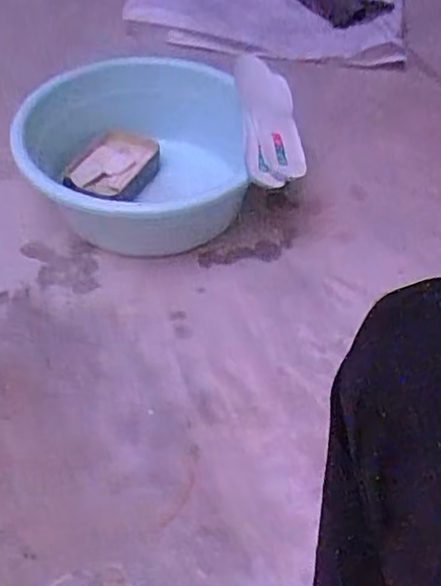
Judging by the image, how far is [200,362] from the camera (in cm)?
74.6

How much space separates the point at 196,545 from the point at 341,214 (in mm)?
512

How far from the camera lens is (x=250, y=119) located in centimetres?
96.3

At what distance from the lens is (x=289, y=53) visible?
3.934 feet

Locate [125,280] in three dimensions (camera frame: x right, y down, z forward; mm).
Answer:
(-117, -14, 818)

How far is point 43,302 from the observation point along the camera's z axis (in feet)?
2.649

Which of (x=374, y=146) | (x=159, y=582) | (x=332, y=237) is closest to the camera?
(x=159, y=582)

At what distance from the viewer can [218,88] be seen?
0.965m

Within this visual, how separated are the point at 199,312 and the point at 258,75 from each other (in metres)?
0.392

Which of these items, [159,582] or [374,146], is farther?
[374,146]

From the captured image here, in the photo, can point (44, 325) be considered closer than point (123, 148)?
Yes

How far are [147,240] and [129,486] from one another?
0.329 meters

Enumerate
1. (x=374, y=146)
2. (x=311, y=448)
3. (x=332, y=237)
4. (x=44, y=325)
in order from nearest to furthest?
1. (x=311, y=448)
2. (x=44, y=325)
3. (x=332, y=237)
4. (x=374, y=146)

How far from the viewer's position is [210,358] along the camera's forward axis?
0.750 m

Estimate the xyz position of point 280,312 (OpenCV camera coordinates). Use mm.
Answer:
(75, 25, 808)

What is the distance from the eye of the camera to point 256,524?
61.3cm

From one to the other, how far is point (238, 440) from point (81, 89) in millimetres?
526

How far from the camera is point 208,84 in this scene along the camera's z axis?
96.7 cm

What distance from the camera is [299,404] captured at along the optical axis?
2.326 feet

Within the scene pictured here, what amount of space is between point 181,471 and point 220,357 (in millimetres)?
151

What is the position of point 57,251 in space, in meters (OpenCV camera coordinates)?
(-0.207, -0.051, 0.854)

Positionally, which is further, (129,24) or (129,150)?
(129,24)

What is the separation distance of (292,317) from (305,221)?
0.159m
